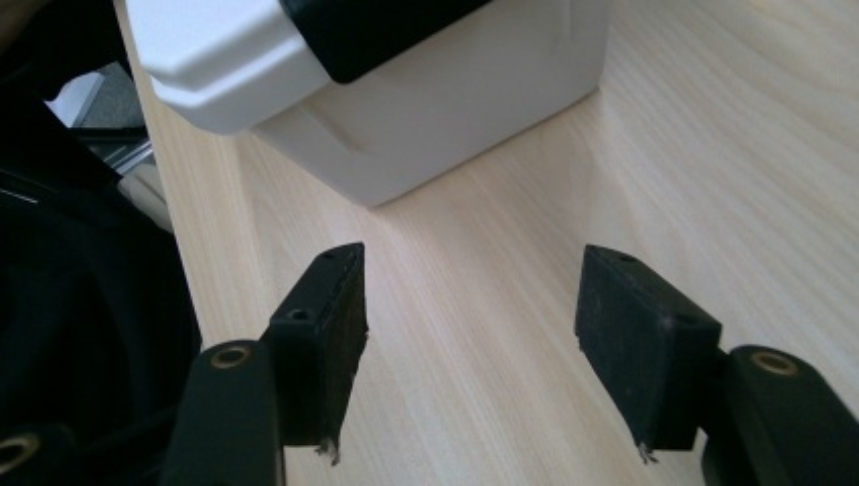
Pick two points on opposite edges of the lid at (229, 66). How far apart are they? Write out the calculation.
Real size: about 5.6 cm
Endpoints: (142, 66), (321, 66)
Apparent size = 321 - 142 = 179 px
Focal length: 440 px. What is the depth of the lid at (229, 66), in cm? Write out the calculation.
Distance = focal length * real size / apparent size = 440 * 5.6 / 179 = 13.8 cm
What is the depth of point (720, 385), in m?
0.069
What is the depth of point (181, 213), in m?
0.315
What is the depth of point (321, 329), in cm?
7.1
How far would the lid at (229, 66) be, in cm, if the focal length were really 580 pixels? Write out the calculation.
Distance = focal length * real size / apparent size = 580 * 5.6 / 179 = 18.1 cm
